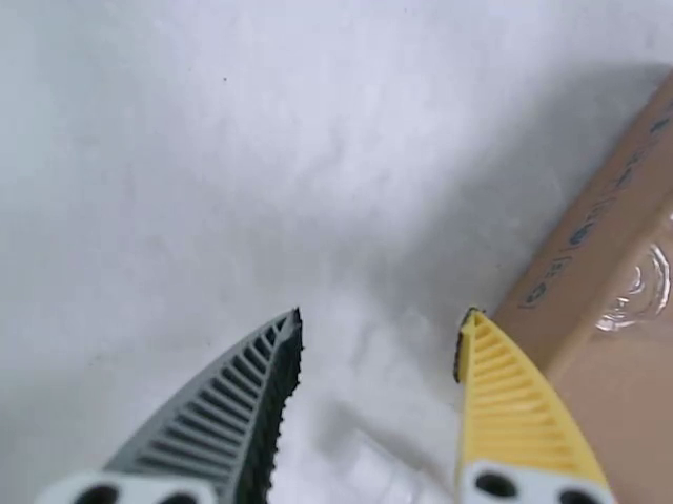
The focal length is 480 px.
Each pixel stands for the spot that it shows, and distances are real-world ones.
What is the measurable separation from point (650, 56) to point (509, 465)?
0.544ft

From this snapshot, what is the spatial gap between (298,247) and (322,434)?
0.062 m

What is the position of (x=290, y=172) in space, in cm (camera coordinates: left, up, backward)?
(1.2, 2.5, -16.0)

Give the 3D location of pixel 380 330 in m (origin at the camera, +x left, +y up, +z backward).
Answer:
(-0.018, -0.028, -0.162)

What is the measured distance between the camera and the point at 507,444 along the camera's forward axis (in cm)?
8.5

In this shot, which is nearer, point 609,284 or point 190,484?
point 190,484

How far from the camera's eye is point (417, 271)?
0.535 ft

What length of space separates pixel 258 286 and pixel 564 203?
0.110m

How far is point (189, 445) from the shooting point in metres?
0.084

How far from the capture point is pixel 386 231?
16.3 cm

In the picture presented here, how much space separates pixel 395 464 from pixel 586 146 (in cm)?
12.8

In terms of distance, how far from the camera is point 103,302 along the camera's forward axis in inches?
6.08

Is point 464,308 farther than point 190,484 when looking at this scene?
Yes

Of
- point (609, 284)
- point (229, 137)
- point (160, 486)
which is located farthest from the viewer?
point (229, 137)

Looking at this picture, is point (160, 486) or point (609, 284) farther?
point (609, 284)

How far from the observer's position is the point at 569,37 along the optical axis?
17.3cm

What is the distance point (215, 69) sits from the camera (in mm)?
161

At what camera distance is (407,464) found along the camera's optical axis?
0.523 ft

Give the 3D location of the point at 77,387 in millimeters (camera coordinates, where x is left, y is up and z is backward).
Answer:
(79, -45, -152)

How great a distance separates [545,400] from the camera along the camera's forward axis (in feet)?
0.302

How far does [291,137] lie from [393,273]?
0.058 meters

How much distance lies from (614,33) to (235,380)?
0.180 m

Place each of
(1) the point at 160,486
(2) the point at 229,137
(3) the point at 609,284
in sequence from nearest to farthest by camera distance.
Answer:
(1) the point at 160,486 → (3) the point at 609,284 → (2) the point at 229,137
